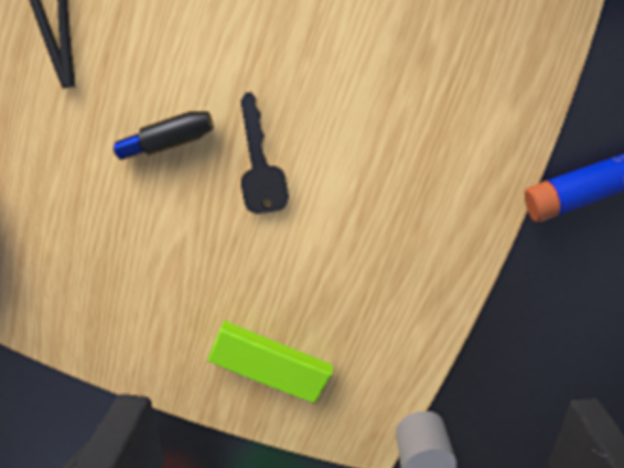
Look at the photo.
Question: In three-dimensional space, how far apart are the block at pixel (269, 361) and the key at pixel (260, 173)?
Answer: 0.083 m

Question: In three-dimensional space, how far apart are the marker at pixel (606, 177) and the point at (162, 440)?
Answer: 0.257 m

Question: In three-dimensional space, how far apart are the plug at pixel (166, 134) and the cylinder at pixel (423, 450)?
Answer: 0.176 m

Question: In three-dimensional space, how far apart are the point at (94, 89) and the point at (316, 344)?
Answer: 0.152 m

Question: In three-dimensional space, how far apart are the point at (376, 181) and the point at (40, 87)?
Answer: 0.156 m

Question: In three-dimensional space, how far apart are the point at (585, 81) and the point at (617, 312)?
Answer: 0.118 m

